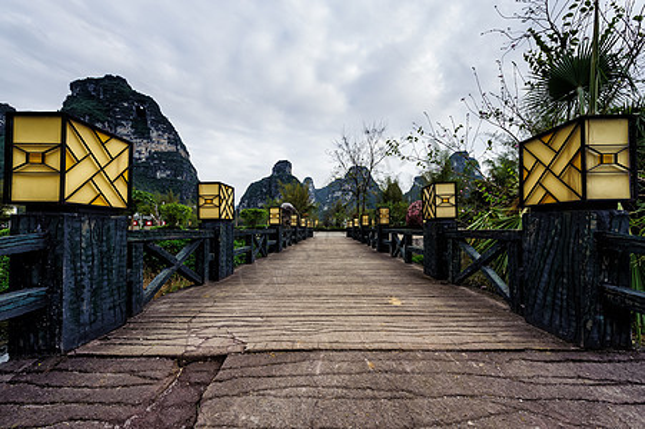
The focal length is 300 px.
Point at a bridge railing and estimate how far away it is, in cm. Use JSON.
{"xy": [166, 259], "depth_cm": 233.2}
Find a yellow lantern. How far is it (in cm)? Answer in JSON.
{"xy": [579, 163], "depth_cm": 161.6}
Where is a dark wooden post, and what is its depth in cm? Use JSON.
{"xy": [70, 280], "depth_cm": 155.6}
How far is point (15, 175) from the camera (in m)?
1.531
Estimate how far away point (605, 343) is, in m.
1.539
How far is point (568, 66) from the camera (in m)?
2.731
